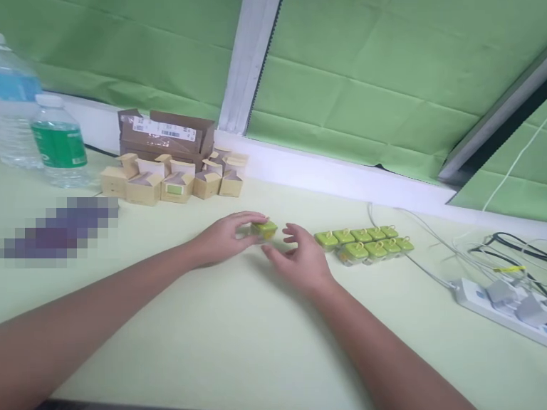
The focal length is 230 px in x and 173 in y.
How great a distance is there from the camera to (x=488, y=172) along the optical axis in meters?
0.646

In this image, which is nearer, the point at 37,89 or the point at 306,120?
the point at 37,89

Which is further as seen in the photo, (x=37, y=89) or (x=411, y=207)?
(x=411, y=207)

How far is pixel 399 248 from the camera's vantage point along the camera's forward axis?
0.504 metres

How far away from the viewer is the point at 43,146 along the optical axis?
0.435 metres

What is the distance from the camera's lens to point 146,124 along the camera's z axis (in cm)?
48.3

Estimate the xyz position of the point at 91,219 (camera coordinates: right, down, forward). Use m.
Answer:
(-0.337, 0.033, 0.465)

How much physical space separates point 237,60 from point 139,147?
0.382m

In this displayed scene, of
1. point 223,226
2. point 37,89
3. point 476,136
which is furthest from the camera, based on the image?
point 476,136

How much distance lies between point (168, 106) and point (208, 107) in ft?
0.412

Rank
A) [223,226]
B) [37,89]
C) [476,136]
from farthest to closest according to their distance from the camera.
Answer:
[476,136] > [37,89] > [223,226]

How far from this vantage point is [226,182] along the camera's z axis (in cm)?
57.3

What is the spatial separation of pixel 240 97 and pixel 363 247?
0.609 m

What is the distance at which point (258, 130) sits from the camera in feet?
2.278

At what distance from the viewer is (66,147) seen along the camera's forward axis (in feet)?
1.474

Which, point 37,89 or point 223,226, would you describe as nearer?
point 223,226

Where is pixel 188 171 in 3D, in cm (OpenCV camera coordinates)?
(-18.9, -10.3, 52.2)

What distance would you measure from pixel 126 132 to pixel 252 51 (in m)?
0.400

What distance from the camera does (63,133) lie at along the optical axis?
16.92 inches

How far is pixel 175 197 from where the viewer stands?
0.525 metres

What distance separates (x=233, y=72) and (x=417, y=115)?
0.565 metres

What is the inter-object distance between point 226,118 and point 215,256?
0.540 m

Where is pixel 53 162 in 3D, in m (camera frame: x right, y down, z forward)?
(-0.419, -0.110, 0.464)
